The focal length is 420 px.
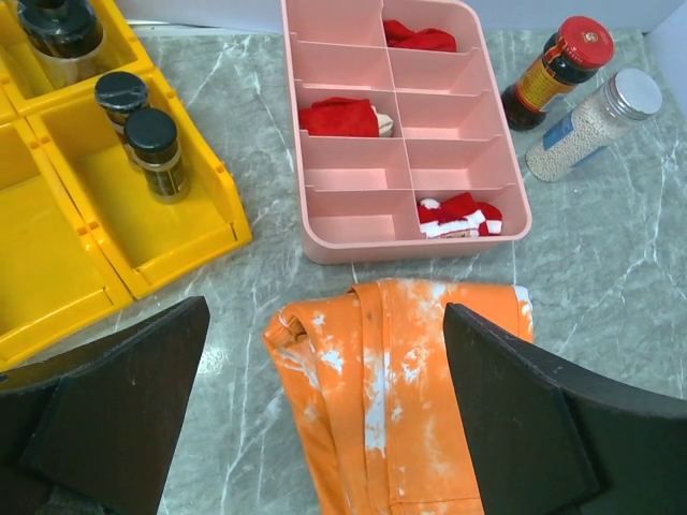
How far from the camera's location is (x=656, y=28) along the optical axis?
709mm

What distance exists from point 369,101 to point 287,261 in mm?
194

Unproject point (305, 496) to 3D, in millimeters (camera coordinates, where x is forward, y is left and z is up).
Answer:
(383, 34, -217)

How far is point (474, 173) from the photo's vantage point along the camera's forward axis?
1.669 ft

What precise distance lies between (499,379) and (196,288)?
368 mm

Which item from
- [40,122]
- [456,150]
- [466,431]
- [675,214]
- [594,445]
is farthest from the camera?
[675,214]

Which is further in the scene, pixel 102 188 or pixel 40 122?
pixel 102 188

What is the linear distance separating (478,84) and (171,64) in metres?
0.359

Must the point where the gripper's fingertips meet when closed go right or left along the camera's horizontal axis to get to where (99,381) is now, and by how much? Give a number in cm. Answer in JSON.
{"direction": "left", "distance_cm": 4.3}

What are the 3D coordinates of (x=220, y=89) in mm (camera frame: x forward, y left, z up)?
(489, 142, 200)

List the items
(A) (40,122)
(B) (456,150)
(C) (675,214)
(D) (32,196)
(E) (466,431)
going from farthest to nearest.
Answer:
(C) (675,214), (B) (456,150), (D) (32,196), (A) (40,122), (E) (466,431)

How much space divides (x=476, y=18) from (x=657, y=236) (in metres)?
0.383

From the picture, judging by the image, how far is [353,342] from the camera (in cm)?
38.5

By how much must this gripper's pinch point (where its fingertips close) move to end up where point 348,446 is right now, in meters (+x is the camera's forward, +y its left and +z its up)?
(0.214, -0.011, -0.144)

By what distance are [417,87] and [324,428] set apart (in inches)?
16.32

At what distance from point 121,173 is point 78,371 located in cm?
40.8

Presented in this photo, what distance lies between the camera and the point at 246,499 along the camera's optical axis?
372mm

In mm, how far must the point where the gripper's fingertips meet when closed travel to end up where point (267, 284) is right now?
293

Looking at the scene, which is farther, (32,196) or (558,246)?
(558,246)

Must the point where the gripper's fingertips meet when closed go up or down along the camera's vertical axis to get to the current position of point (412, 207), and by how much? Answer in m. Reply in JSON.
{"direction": "up", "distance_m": 0.071}

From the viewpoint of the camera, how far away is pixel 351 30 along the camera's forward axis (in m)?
0.505

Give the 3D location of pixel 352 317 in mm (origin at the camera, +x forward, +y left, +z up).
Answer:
(392, -10, -53)

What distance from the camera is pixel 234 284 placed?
42.6 centimetres

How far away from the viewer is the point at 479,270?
493 mm

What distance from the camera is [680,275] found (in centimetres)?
56.0

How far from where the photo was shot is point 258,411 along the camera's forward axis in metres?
0.396

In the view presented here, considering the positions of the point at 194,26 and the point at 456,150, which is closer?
the point at 456,150
